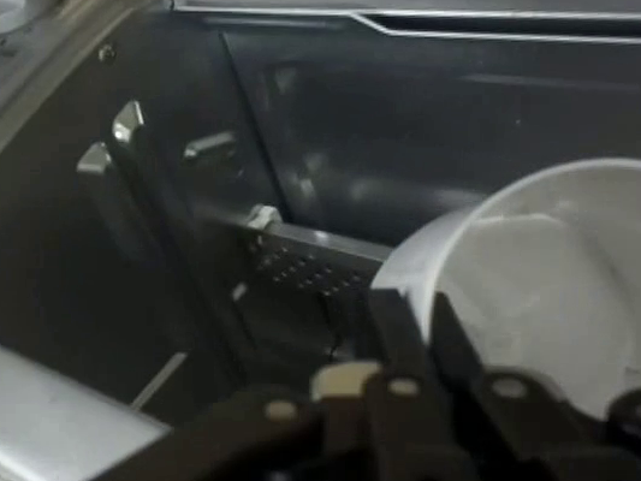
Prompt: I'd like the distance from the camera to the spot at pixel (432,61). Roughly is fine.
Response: 29 cm.

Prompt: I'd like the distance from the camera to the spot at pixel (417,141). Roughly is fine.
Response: 32 cm.

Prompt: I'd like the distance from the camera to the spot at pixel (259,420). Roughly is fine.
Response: 12 cm.

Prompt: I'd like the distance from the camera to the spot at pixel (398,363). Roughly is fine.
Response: 14 cm.

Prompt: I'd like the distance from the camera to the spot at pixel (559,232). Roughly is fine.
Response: 20 cm.

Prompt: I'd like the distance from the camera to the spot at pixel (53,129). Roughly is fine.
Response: 29 cm.

